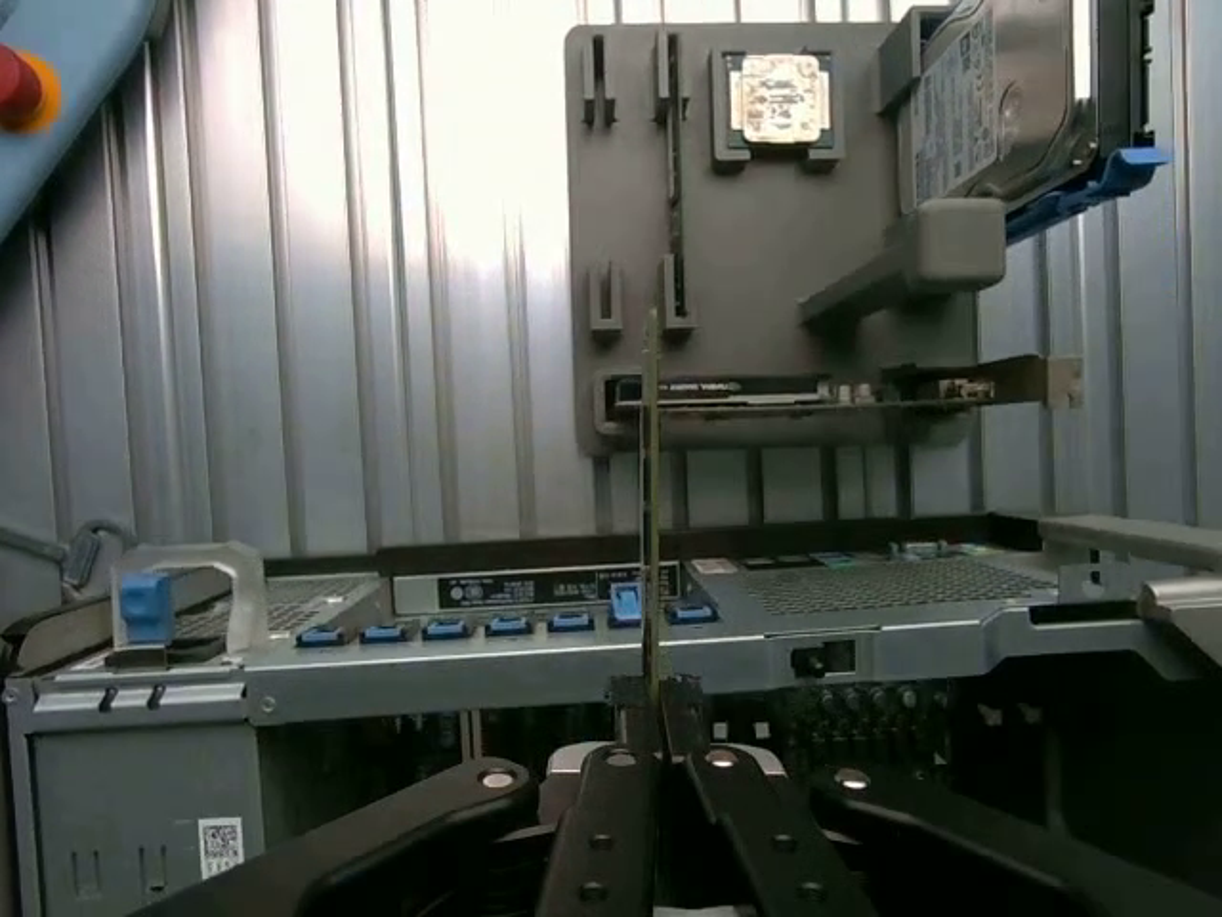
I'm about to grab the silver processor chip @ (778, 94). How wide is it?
Approx. 0.050 m
